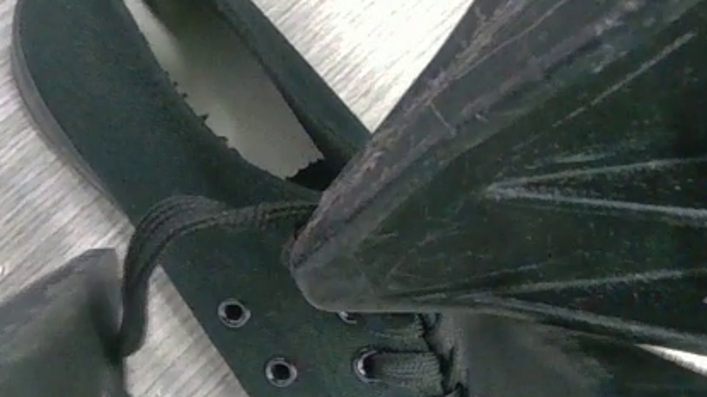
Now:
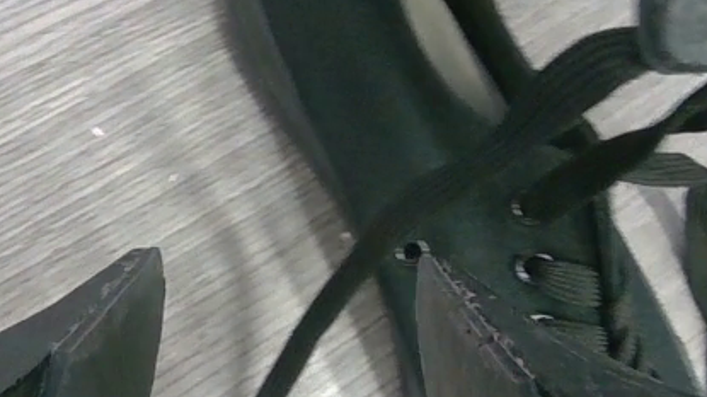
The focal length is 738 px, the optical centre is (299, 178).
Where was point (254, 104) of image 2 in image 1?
[71, 177]
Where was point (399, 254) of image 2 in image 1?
[221, 313]
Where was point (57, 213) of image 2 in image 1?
out of view
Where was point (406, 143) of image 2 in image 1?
[204, 213]
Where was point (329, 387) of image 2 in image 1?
out of view
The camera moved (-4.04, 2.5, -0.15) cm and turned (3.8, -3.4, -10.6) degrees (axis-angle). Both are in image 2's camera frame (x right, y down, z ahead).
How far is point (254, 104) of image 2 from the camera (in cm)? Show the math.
In image 1: (71, 177)
Lens distortion: small
Without the rotation = (71, 177) rotated by (-3.8, 3.4, 10.6) degrees = (117, 188)
Shift in x = 117 − 254 = -137 px
Pixels from centre = 117 − 299 = -182 px
Depth = (focal length × move right − pixels from centre × move ahead) / shift = (738 × (-4.04) − (-182) × (-0.15)) / (-137) = (-2981.52 − 27.3) / (-137) = -3008.82 / (-137) = 22.0 cm
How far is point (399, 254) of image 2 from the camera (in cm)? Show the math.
In image 1: (221, 313)
Lens distortion: small
Without the rotation = (221, 313) rotated by (-3.8, 3.4, 10.6) degrees = (236, 350)
Shift in x = 236 − 399 = -163 px
Pixels from centre = 236 − 299 = -63 px
Depth = (focal length × move right − pixels from centre × move ahead) / shift = (738 × (-4.04) − (-63) × (-0.15)) / (-163) = (-2981.52 − 9.45) / (-163) = -2990.97 / (-163) = 18.3 cm
